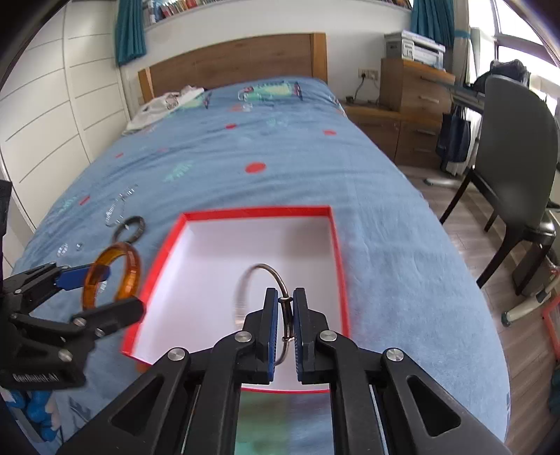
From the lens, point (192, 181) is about 41.9 centimetres away.
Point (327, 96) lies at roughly 105.8 centimetres from the camera.
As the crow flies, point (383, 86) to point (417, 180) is 82.1 centimetres.
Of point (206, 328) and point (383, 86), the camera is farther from point (383, 86).
